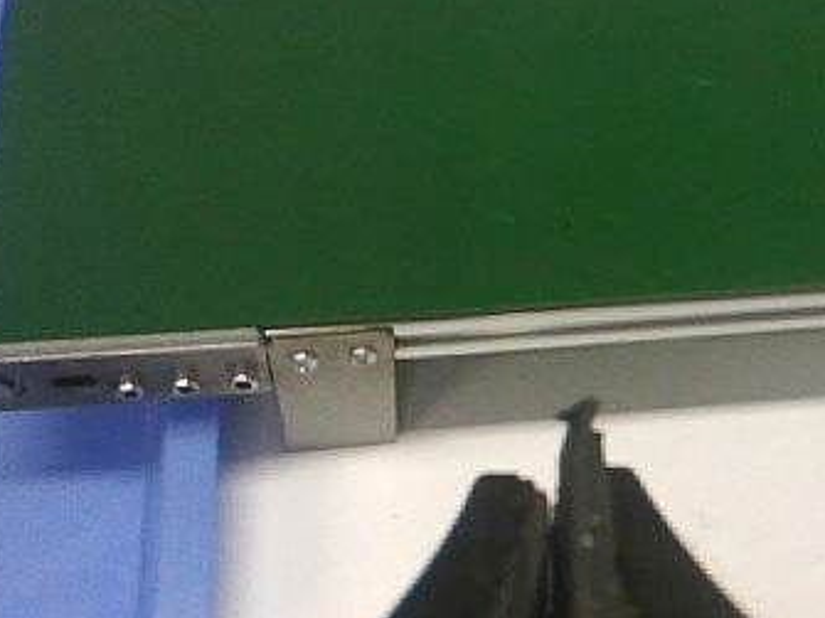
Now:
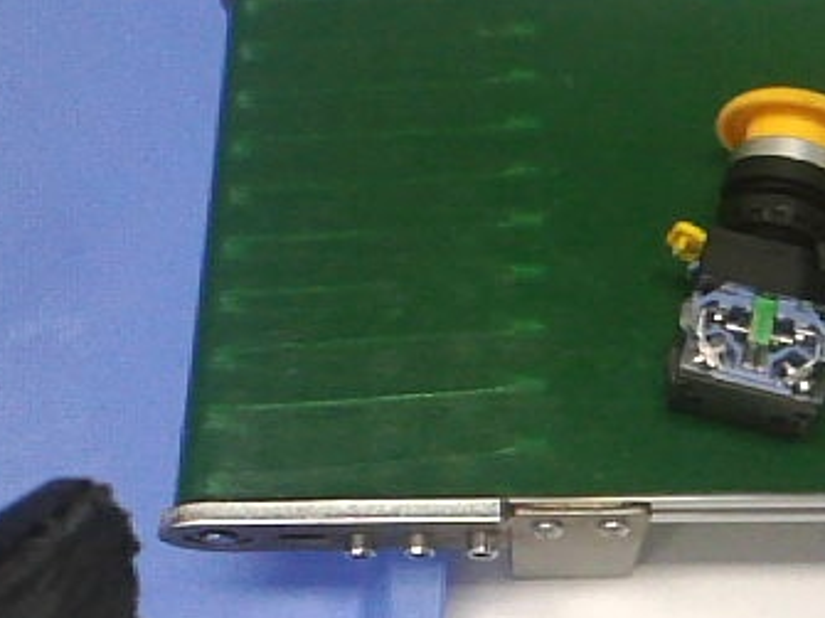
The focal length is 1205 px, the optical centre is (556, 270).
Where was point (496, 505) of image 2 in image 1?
[252, 334]
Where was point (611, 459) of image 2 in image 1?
[357, 292]
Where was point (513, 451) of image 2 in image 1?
[271, 294]
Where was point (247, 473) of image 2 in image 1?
[20, 322]
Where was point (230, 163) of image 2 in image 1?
[7, 83]
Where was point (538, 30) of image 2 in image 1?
out of view
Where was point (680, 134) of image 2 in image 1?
[415, 47]
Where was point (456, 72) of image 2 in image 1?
[216, 6]
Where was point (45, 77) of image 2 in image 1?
out of view
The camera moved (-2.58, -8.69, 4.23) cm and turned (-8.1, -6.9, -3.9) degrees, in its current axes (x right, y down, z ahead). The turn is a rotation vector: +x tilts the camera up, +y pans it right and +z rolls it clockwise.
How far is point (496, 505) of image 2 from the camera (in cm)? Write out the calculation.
Match in image 1: (252, 334)
Lens distortion: small
Corrected for the turn = (252, 334) rotated by (8.1, 6.9, 3.9) degrees = (404, 148)
Parallax in y = 148 − 505 = -357 px
Pixels from centre = 148 − 270 = -122 px
Depth = (focal length × move down − pixels from centre × move ahead) / parallax = (1205 × (-8.69) − (-122) × 4.23) / (-357) = (-10471.45 − (-516.06)) / (-357) = -9955.39 / (-357) = 27.9 cm
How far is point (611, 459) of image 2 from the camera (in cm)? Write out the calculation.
Match in image 1: (357, 292)
Lens distortion: small
Corrected for the turn = (357, 292) rotated by (8.1, 6.9, 3.9) degrees = (508, 113)
Parallax in y = 113 − 459 = -346 px
Pixels from centre = 113 − 270 = -157 px
Depth = (focal length × move down − pixels from centre × move ahead) / parallax = (1205 × (-8.69) − (-157) × 4.23) / (-346) = (-10471.45 − (-664.11)) / (-346) = -9807.34 / (-346) = 28.3 cm
